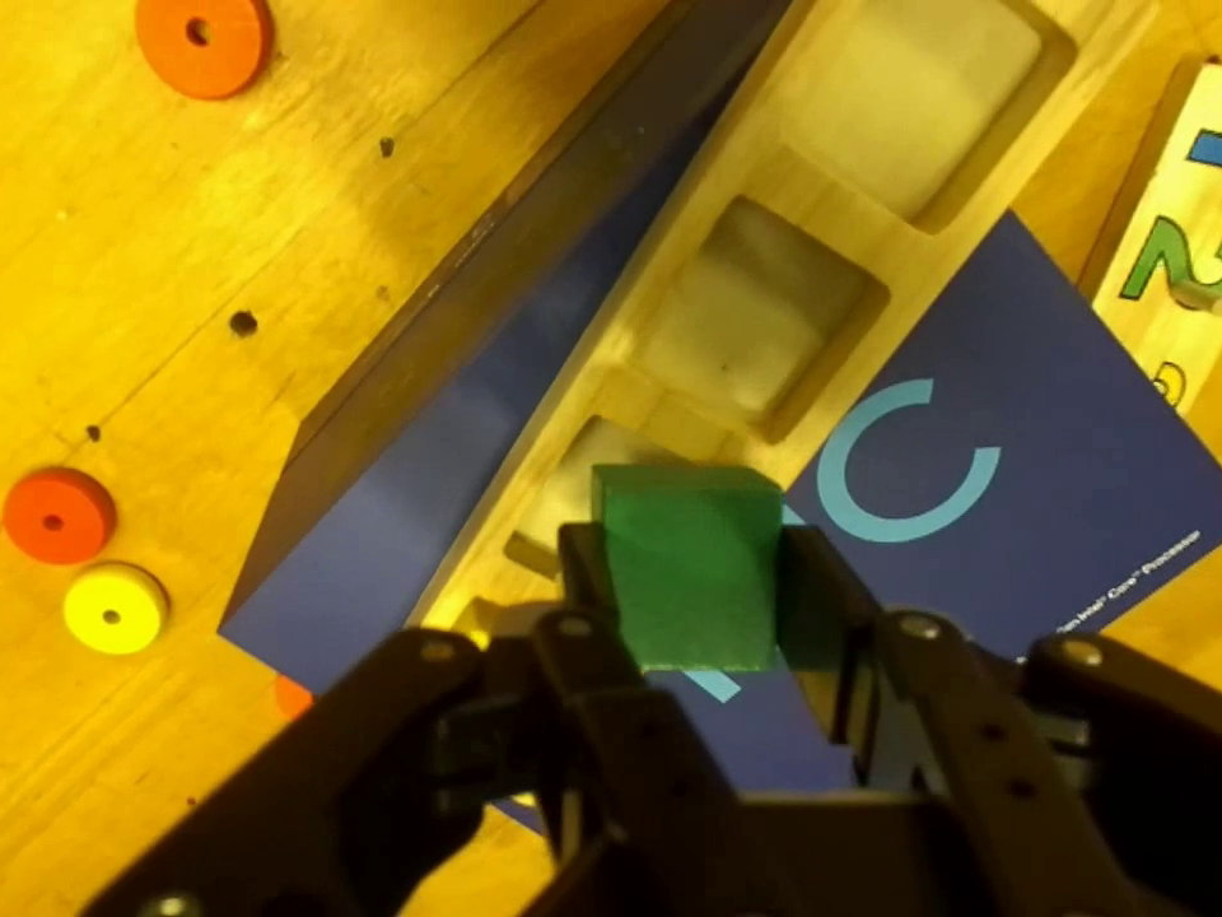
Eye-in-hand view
If a box is put right beside the yellow disc on its right-hand side in the picture, is it horizontally closer to the green block near x=689, y=520 than the yellow disc is?
Yes.
Moving a pointer rightward across the image, is the yellow disc reached after the green block near x=689, y=520?
No.
With a depth crop keeping only points closer than some threshold, which of the yellow disc or the green block near x=689, y=520 could be kept while the other is removed?
The green block.
